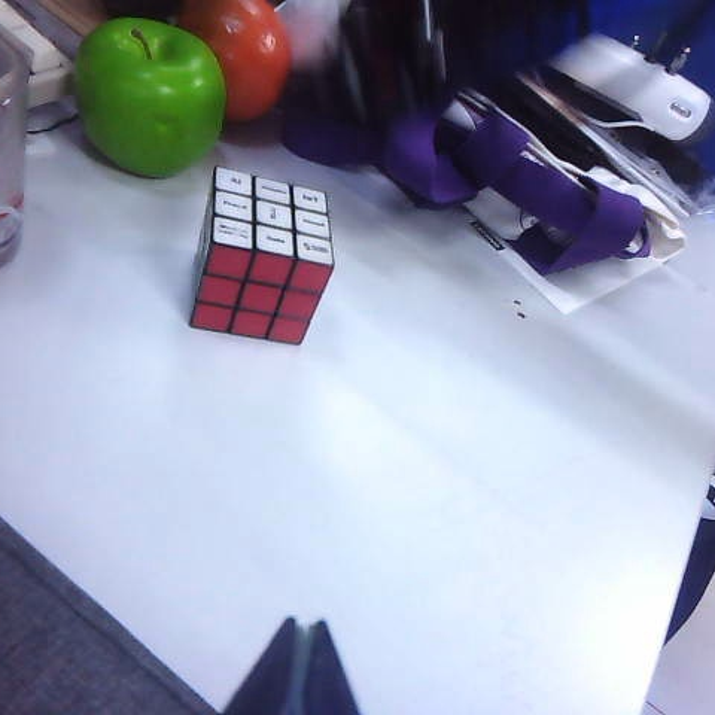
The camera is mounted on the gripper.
Measured along the approach axis, the fingertips are short of the cube at column 265, row 252 by 21.3 cm.
The approach-axis offset between the TCP and the apple at column 151, row 85 is 29.6 cm.
Laterally, the cube at column 265, row 252 lies away from the gripper tips by 3.8 cm to the left.
